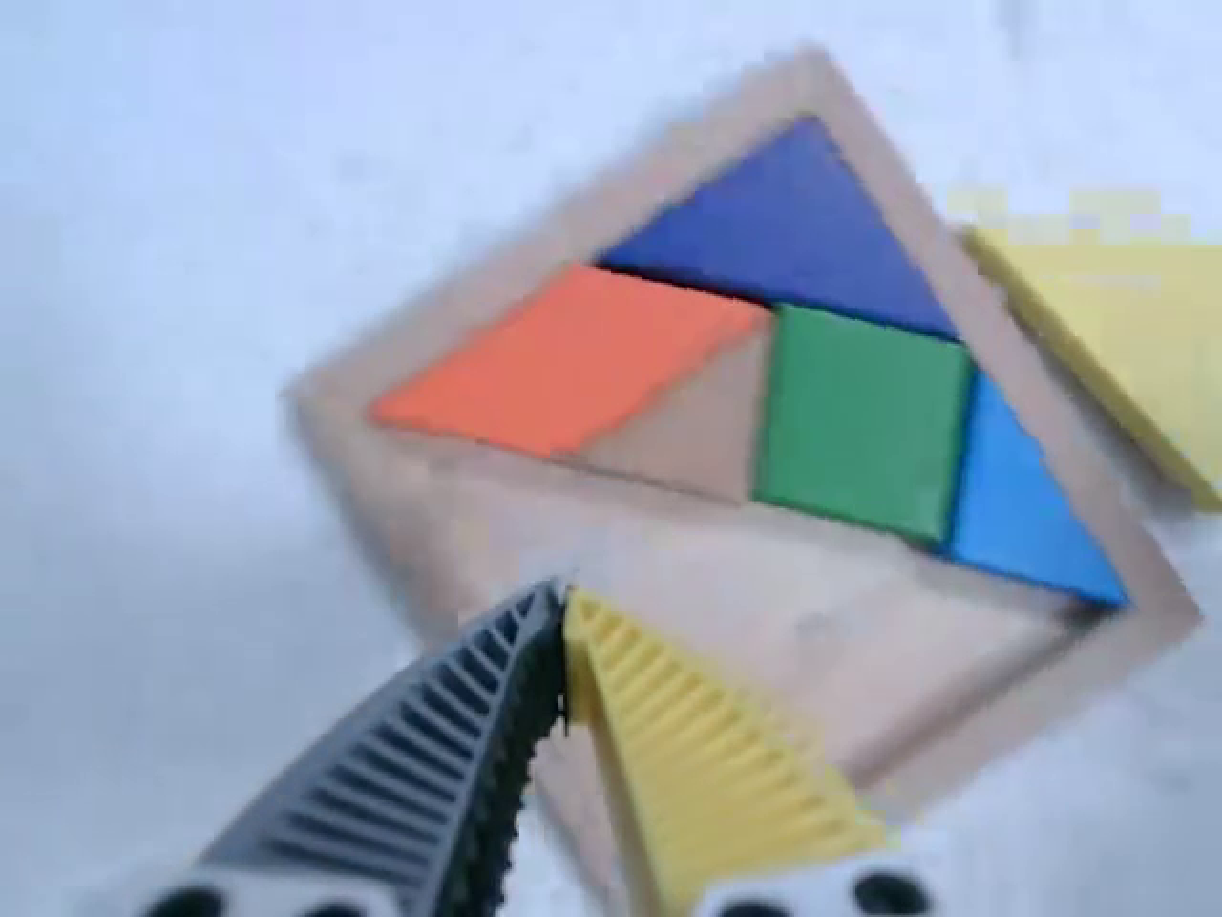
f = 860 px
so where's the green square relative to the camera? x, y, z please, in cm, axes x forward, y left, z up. (15.4, -4.5, 0.6)
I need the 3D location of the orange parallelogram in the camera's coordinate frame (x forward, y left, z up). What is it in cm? (15.5, 0.8, 1.7)
